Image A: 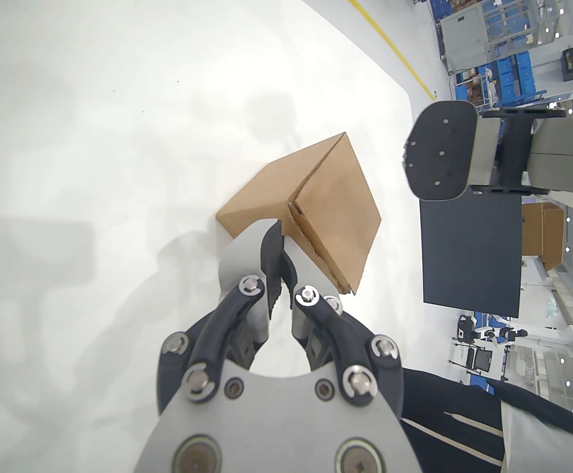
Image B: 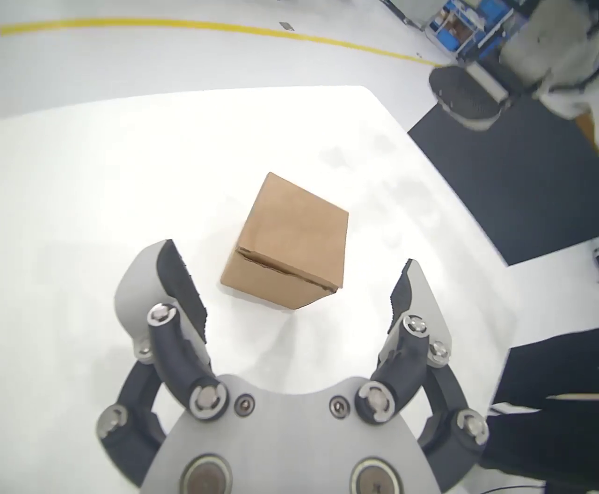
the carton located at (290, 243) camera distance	16.0 centimetres.
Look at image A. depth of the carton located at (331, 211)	13.4 centimetres.
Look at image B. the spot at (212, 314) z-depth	20.4 centimetres.
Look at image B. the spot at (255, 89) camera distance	34.9 centimetres.
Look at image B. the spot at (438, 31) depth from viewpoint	475.2 centimetres.
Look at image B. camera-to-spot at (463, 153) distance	86.8 centimetres.
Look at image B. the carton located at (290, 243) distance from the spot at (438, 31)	771.1 centimetres.
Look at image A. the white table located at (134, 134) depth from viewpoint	13.3 centimetres.
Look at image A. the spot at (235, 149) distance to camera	18.4 centimetres.
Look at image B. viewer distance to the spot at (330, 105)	41.9 centimetres.
